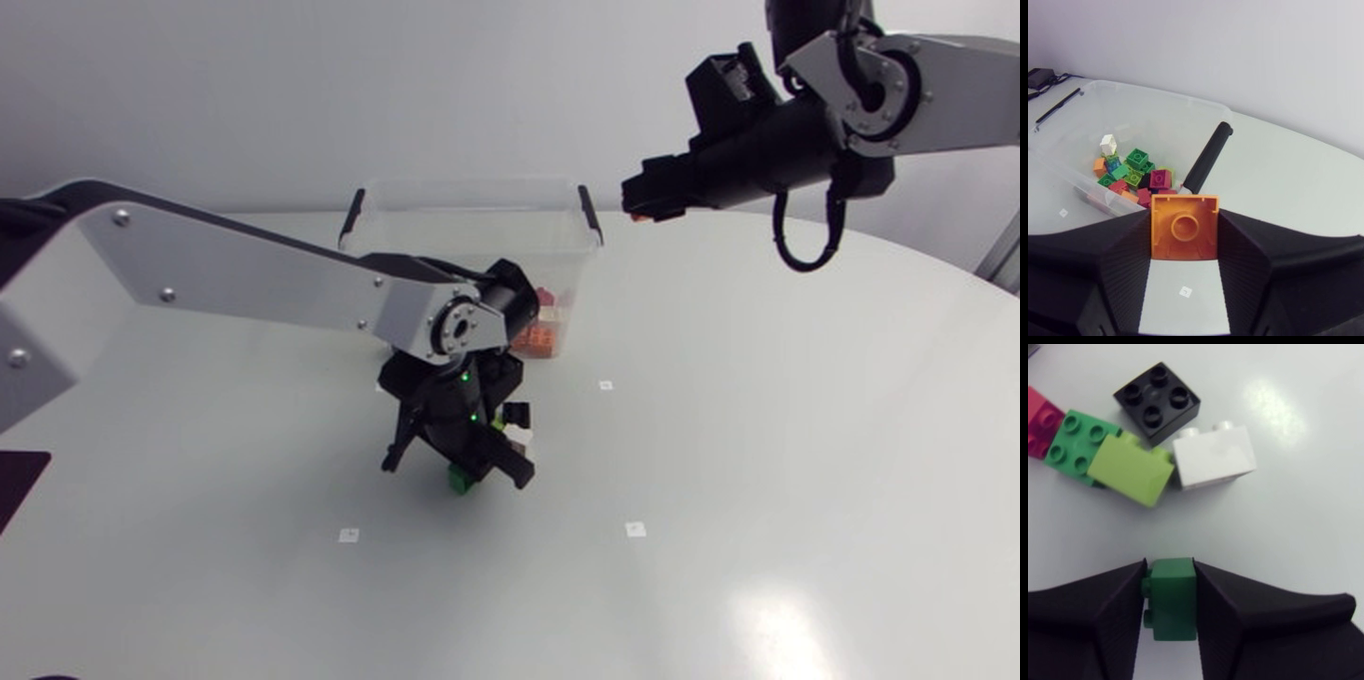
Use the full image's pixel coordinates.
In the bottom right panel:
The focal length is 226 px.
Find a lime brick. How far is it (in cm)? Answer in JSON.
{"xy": [1133, 468], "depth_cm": 8.8}
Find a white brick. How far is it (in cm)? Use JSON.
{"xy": [1214, 457], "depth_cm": 8.7}
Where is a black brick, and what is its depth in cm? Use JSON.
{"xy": [1156, 401], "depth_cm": 10.2}
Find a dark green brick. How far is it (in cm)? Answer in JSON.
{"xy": [1172, 608], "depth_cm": 9.0}
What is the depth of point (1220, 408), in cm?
11.7
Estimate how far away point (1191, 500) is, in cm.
11.9
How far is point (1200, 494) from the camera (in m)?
0.118
